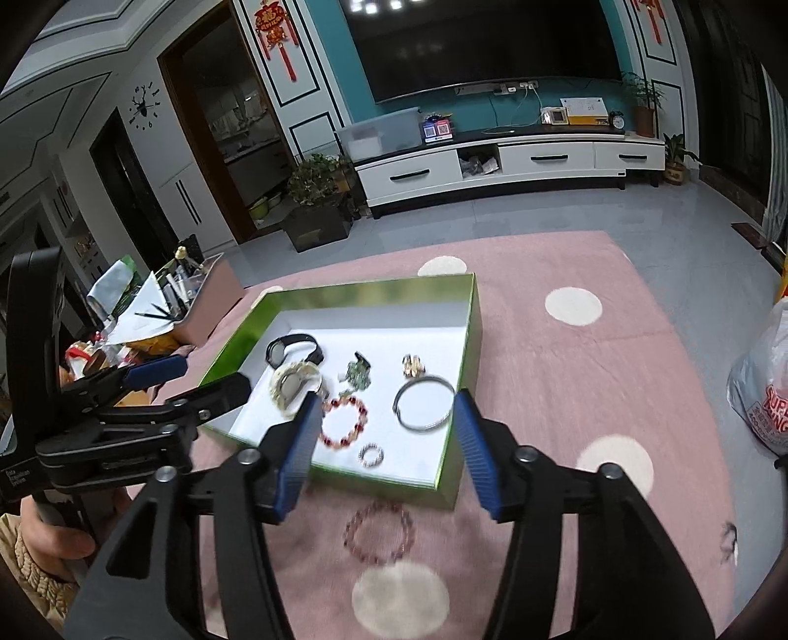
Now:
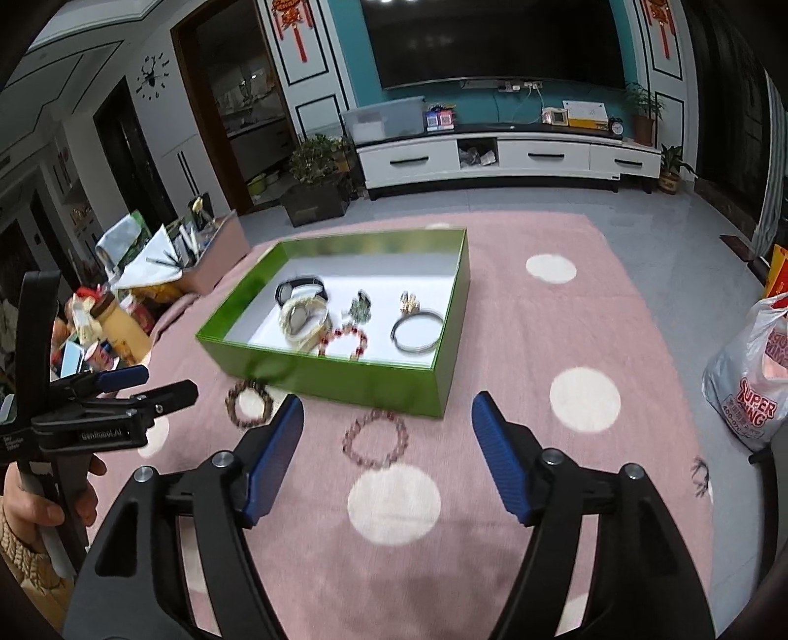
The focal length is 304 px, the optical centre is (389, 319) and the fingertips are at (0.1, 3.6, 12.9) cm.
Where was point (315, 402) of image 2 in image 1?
[313, 487]
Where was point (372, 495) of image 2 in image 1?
[377, 591]
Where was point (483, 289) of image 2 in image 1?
[498, 340]
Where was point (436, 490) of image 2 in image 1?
[444, 588]
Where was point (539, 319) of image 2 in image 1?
[563, 376]
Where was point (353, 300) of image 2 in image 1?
[350, 363]
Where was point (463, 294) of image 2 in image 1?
[475, 350]
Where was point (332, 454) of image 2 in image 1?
[333, 548]
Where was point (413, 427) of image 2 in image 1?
[420, 521]
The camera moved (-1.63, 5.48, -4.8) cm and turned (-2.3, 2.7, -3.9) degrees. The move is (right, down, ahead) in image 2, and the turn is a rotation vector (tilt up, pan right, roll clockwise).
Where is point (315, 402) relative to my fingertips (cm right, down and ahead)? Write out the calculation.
Match in image 1: (313, 487)
Lens distortion: too large to triangulate
Depth ≈ 29.0 cm
Right of the camera ≈ -7.4 cm
Down from the camera ≈ 8.3 cm
Offset = (right, down, depth) − fingertips = (-7.4, 8.3, 29.0) − (0.1, 3.6, 12.9) = (-7.5, 4.7, 16.1) cm
Would the fingertips close on that exact spot? no
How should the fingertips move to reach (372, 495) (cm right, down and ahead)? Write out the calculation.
Match in image 1: (377, 591)
Lens distortion: too large to triangulate
Depth ≈ 21.1 cm
Right of the camera ≈ -1.4 cm
Down from the camera ≈ 13.8 cm
Offset = (right, down, depth) − fingertips = (-1.4, 13.8, 21.1) − (0.1, 3.6, 12.9) = (-1.5, 10.2, 8.2) cm
Would the fingertips close on that exact spot? no
